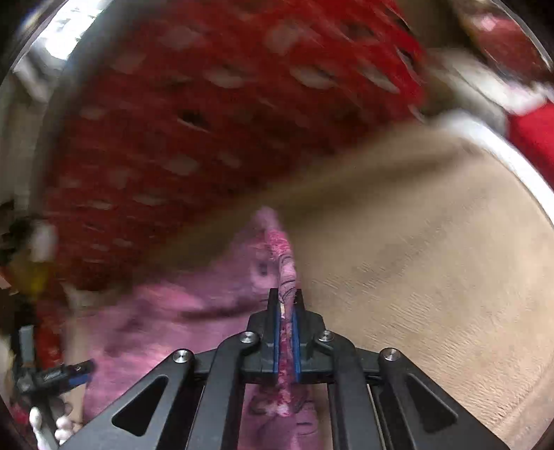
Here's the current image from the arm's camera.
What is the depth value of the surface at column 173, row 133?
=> 24.9 cm
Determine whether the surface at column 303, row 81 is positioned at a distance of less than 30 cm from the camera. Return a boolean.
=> true
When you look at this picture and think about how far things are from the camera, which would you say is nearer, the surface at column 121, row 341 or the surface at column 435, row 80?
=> the surface at column 121, row 341
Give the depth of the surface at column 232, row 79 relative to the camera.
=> 21.2 cm
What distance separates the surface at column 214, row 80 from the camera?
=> 20.8 cm
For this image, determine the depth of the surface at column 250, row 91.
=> 22.7 cm
